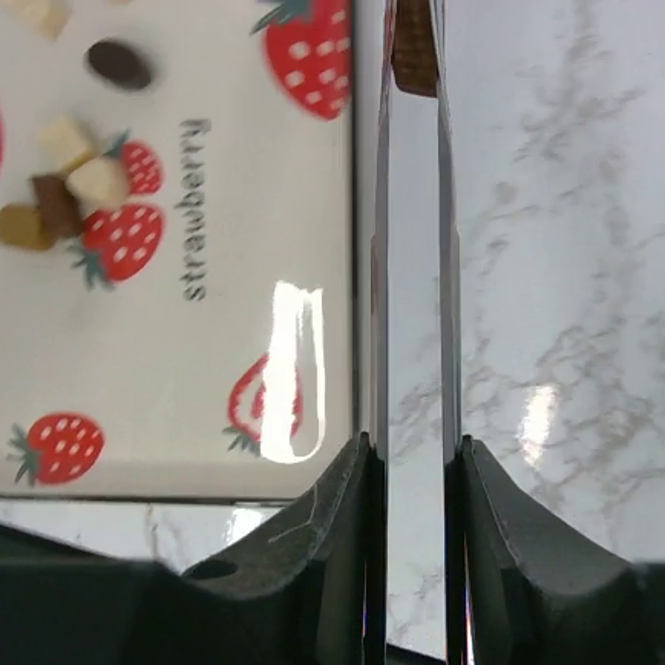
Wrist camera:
To reach the horizontal middle of the picture, the dark chocolate at (117,62) must slide right.
In this shot, the vertical image direction of the dark chocolate at (117,62) with respect to the tray at (183,376) is up.
To bring the tray at (183,376) to the horizontal middle of the image, push it to the right.
